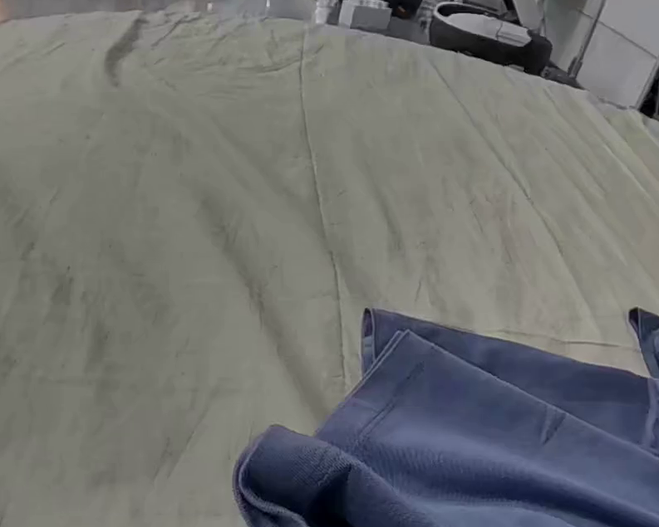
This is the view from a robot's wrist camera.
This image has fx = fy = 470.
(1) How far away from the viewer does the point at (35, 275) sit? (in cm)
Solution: That's 20.7 cm.
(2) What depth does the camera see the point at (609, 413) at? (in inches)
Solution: About 8.1 in.
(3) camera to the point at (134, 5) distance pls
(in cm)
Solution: I'd say 311.4 cm.
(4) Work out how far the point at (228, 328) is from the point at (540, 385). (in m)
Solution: That's roughly 0.149 m.
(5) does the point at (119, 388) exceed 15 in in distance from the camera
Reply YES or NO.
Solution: NO
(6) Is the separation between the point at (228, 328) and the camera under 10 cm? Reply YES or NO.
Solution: NO
